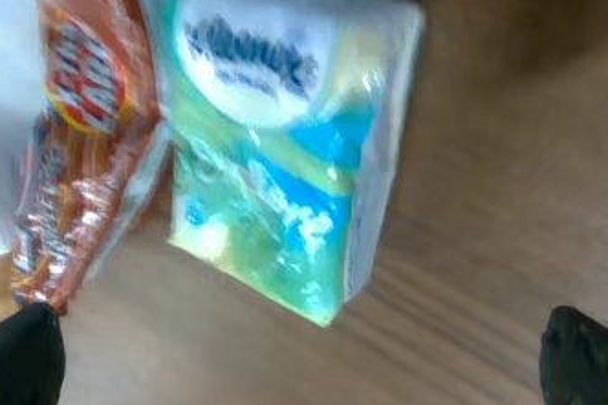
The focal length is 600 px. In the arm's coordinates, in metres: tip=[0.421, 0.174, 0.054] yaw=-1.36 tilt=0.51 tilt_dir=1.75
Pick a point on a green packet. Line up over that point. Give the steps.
Green packet: pixel (290, 44)
Going straight down, the gripper lands at: (421, 177)
Gap right in the image ≈ -0.016 m
Gap up in the image ≈ 0.038 m
Image right, in the arm's axes = (cos(yaw), sin(yaw)) = (cos(-1.36), sin(-1.36)) = (0.209, -0.978)
Image up, in the arm's axes = (-sin(yaw), cos(yaw)) = (0.978, 0.209)
Move = gap right × image right + gap up × image up = -0.016 × (0.209, -0.978) + 0.038 × (0.978, 0.209) = (0.034, 0.024) m
New position = tip + move = (0.421, 0.174) + (0.034, 0.024) = (0.455, 0.198) m
Length of the move = √(0.034² + 0.024²) = 0.042 m
Lined up before moving (within 0.02 m)? 0.042 ≥ 0.02, so no
